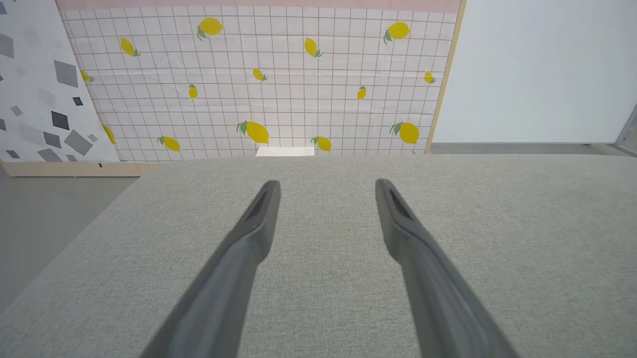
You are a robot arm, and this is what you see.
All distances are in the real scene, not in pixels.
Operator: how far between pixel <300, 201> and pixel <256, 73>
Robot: About 57.8 centimeters.
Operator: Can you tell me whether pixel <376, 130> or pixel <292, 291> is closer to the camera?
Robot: Pixel <292, 291>.
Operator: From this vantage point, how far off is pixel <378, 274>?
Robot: About 21.9 centimeters.
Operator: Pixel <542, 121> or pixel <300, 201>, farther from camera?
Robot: Pixel <542, 121>.
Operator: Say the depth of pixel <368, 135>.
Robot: About 86.2 centimeters.
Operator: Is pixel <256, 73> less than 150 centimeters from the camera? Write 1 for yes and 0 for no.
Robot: 1
